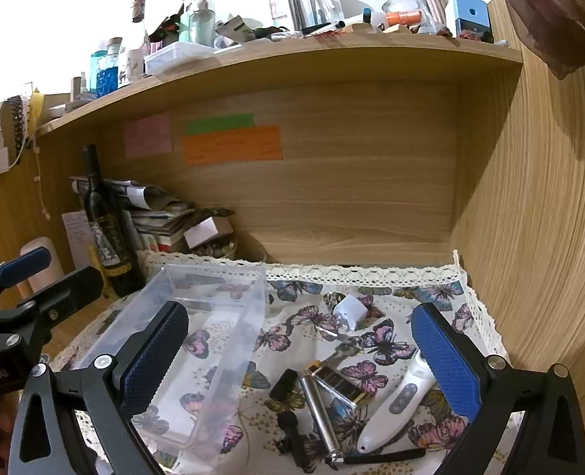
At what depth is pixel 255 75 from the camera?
28.5cm

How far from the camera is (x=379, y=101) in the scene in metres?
0.382

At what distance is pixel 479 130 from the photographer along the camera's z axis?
28.3 cm

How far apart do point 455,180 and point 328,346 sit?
1.137ft

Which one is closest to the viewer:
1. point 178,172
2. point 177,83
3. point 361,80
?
point 177,83

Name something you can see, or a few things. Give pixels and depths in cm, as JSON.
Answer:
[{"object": "remote", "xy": [401, 399], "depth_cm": 20.9}]

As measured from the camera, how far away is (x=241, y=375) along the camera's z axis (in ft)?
0.851

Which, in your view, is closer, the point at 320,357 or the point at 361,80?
the point at 320,357

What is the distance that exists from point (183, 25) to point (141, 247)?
16.37 inches

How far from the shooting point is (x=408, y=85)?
0.355 m

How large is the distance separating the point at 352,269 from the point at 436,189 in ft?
0.678

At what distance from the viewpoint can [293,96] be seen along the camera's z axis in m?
0.409

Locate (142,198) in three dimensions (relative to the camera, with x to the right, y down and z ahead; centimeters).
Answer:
(-26.7, -6.8, 42.0)

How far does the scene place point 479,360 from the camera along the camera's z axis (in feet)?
0.199

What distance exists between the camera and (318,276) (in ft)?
1.451

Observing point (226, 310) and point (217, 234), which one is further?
point (217, 234)

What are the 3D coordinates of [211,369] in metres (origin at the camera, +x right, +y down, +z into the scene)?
(-0.097, 0.158, 0.282)

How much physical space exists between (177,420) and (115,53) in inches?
19.92
